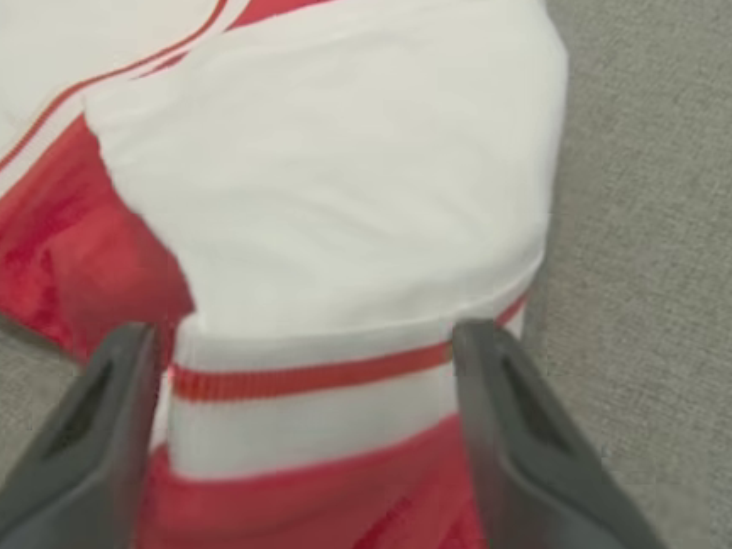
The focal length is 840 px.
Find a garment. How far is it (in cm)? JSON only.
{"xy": [188, 109], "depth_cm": 17.2}
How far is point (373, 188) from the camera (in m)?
0.145
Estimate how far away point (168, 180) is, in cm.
14.9
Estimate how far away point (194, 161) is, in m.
0.154
